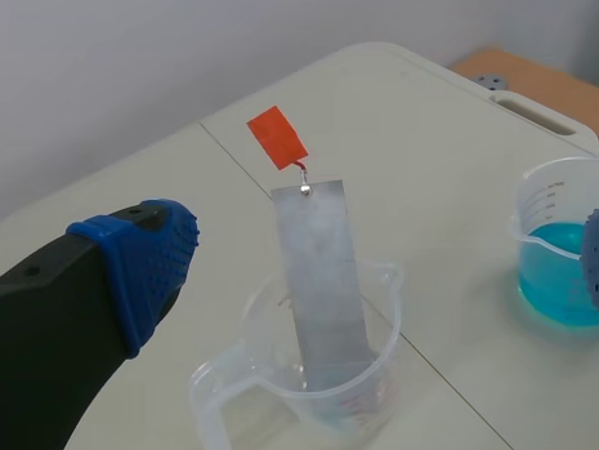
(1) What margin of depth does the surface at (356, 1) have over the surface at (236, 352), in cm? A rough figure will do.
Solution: 51
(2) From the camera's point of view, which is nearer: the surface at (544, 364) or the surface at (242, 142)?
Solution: surface at (544, 364)
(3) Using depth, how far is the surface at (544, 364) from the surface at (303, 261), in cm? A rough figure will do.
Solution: 18
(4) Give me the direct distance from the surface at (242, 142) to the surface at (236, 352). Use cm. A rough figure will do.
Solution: 33
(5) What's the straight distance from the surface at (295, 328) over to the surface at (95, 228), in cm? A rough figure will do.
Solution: 27
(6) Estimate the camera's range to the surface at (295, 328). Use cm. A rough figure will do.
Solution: 35
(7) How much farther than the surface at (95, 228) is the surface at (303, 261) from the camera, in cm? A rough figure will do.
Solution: 22
